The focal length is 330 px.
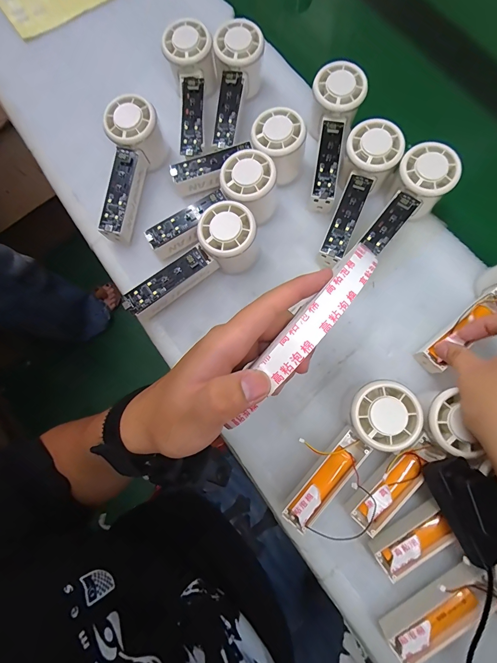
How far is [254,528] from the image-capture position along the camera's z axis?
0.457 metres

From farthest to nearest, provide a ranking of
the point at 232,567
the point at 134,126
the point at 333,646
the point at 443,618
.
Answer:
the point at 333,646 → the point at 232,567 → the point at 134,126 → the point at 443,618

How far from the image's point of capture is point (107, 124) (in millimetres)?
357

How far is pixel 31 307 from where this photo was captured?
775 mm

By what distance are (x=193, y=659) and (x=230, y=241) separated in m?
0.371

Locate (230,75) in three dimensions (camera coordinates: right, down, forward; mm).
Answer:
(-21, -293, 378)

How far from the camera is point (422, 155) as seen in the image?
13.11 inches

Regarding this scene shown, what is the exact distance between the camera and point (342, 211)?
34.7 centimetres

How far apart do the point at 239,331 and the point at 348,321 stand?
0.196m

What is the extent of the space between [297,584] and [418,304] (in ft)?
1.331

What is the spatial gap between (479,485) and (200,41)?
51.5 centimetres

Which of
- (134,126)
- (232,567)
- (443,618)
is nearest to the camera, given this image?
(443,618)

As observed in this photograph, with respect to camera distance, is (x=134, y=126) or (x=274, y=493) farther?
(x=134, y=126)

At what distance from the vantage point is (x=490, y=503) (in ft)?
0.772

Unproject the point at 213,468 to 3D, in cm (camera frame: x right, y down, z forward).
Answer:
(-2.6, 10.3, 24.9)

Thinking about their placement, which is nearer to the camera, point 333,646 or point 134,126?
point 134,126

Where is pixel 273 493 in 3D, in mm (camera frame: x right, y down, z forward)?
(24, 157, 318)

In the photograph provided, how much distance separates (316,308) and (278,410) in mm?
190

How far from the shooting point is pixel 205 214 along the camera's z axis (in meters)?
0.326

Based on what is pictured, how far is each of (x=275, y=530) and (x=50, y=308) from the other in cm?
76.8

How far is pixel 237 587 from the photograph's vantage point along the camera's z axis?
1.228 feet

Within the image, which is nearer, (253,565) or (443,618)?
(443,618)

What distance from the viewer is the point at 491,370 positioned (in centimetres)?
24.9
